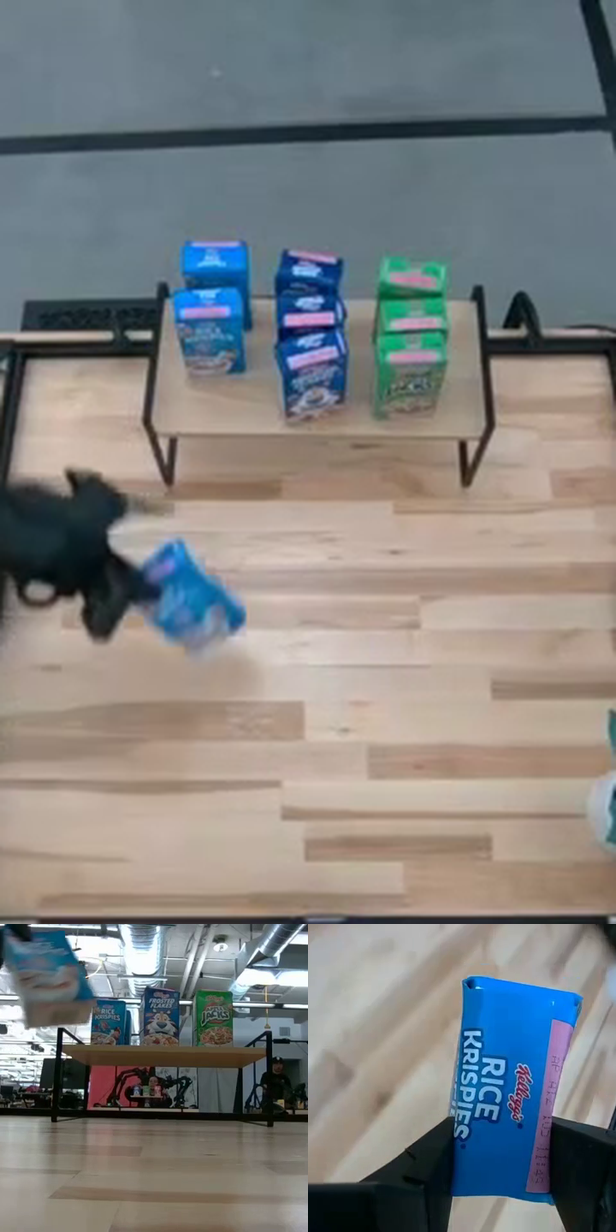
**Which one is more distant from the lens: the narrow printed side panel at (541, 1146) or the surface at (411, 1032)?**
the surface at (411, 1032)

**Which one is more distant from the lens: the surface at (313, 1155) or the surface at (605, 957)?**
the surface at (605, 957)

**Which one is more distant from the lens: the surface at (371, 951) or the surface at (503, 1144)?**
the surface at (371, 951)

